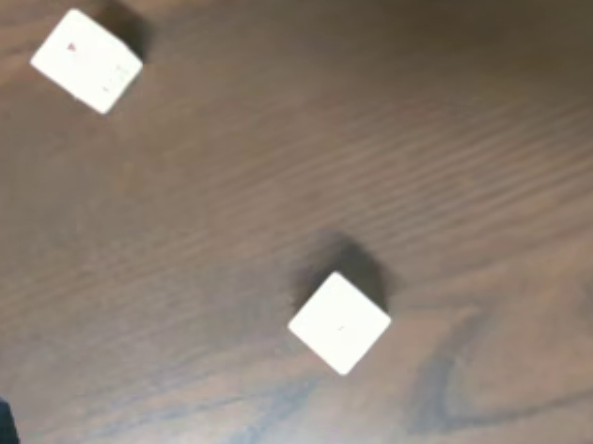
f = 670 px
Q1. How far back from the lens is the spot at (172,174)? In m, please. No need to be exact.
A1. 0.31m from the camera.

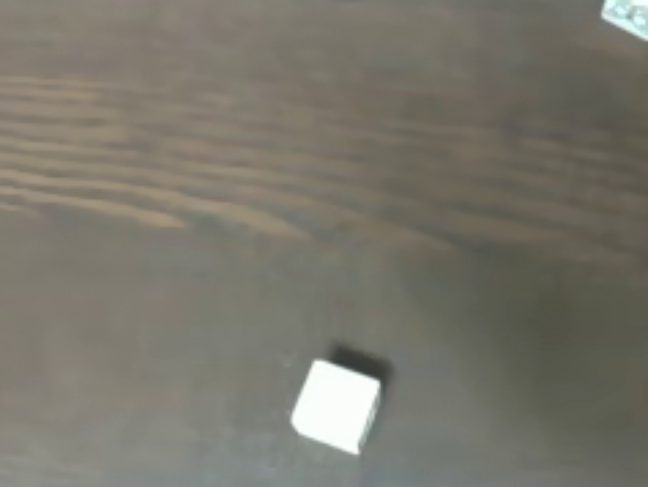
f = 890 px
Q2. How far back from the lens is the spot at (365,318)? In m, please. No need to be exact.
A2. 0.43m from the camera.

